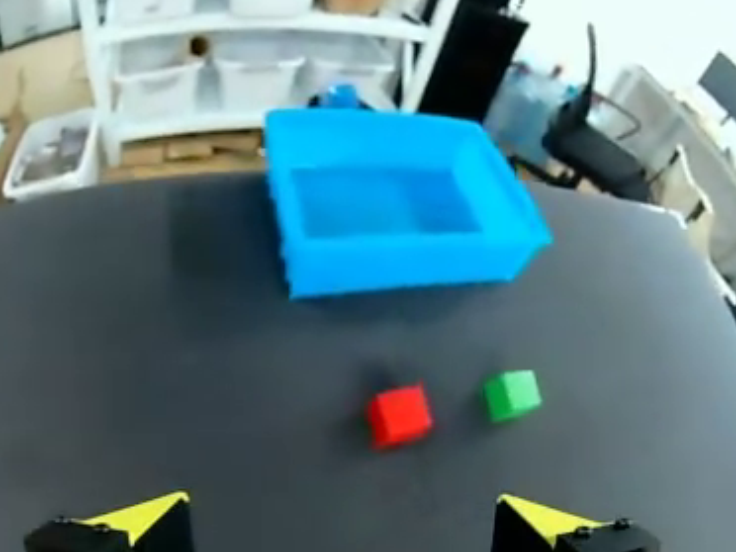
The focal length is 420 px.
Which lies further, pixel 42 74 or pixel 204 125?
pixel 42 74

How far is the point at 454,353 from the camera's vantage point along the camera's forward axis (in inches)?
13.24

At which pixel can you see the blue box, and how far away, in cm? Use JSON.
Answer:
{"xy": [402, 222], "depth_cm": 40.8}

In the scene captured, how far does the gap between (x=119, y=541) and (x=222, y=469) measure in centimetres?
19.7

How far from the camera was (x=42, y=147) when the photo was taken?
3.730 ft

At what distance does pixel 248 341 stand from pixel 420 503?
6.76 inches

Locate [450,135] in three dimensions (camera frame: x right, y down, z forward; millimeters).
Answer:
(89, -154, 431)

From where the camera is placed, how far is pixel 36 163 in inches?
42.91

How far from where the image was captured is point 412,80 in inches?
57.22

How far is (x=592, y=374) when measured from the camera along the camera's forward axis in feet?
1.20

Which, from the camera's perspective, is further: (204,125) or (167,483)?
(204,125)

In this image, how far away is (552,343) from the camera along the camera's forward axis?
0.37 meters

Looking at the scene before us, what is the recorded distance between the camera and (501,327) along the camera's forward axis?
36.7cm

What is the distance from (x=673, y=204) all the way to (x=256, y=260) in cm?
164.4

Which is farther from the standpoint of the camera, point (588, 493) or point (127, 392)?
point (588, 493)

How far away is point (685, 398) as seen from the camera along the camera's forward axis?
39.1 centimetres

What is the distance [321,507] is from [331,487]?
0.01 metres

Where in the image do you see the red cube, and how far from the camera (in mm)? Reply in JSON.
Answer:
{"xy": [398, 414], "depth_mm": 262}

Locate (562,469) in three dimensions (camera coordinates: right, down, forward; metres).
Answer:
(0.169, 0.156, 0.298)
